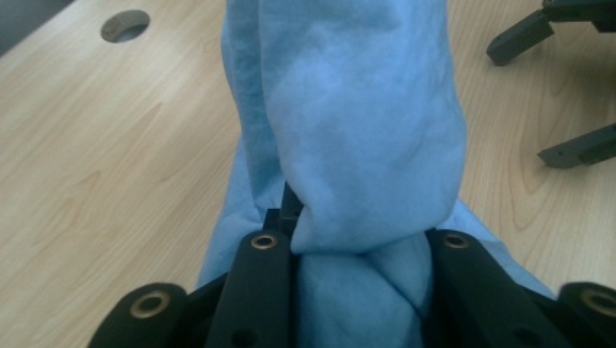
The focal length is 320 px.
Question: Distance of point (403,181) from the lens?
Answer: Approx. 7.0 cm

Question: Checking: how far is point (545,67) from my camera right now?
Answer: Approx. 24.8 cm

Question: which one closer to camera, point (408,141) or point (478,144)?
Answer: Point (408,141)

